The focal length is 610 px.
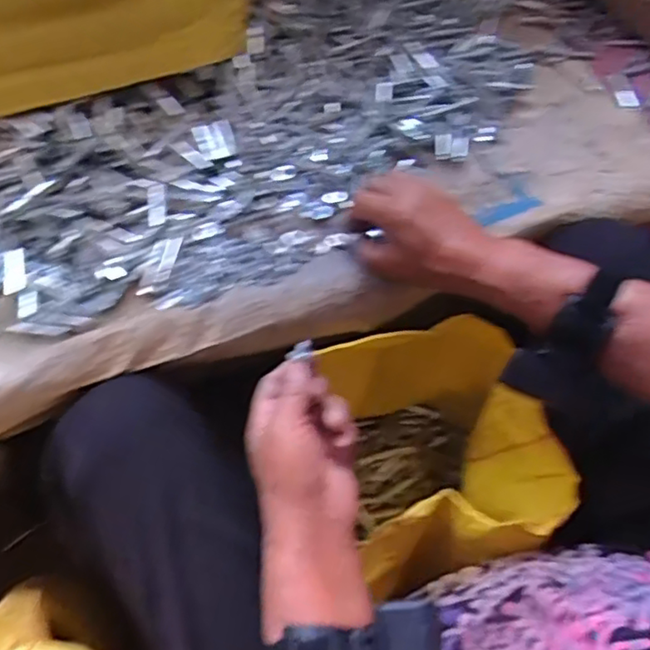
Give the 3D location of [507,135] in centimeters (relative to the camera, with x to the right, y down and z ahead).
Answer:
(18.7, -20.1, 64.4)

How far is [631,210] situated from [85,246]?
0.520 m

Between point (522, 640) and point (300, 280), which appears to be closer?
point (522, 640)

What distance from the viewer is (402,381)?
631 millimetres

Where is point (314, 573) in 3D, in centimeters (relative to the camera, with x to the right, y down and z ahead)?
(-0.9, 14.2, 37.6)

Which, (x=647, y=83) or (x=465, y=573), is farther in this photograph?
(x=647, y=83)

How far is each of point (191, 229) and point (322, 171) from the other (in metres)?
0.140

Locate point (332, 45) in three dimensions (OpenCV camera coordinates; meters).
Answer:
(0.006, -0.321, 0.671)

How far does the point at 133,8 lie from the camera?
0.558 meters

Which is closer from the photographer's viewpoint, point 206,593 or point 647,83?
point 206,593

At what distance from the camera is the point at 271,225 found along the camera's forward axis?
1.805 feet

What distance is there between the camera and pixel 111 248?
51.6 cm

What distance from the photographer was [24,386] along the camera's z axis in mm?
460

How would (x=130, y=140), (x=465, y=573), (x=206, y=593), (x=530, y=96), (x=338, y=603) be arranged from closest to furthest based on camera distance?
(x=338, y=603) < (x=206, y=593) < (x=465, y=573) < (x=130, y=140) < (x=530, y=96)

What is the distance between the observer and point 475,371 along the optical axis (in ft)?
2.071

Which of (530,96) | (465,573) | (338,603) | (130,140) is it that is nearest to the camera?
(338,603)

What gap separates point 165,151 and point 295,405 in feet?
0.962

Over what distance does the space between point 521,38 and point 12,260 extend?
2.023 ft

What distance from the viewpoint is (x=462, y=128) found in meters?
0.635

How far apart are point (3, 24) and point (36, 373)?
0.331 metres

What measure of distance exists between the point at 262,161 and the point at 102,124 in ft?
0.524

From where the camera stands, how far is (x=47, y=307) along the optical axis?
48.2 centimetres

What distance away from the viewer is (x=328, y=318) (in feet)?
1.770
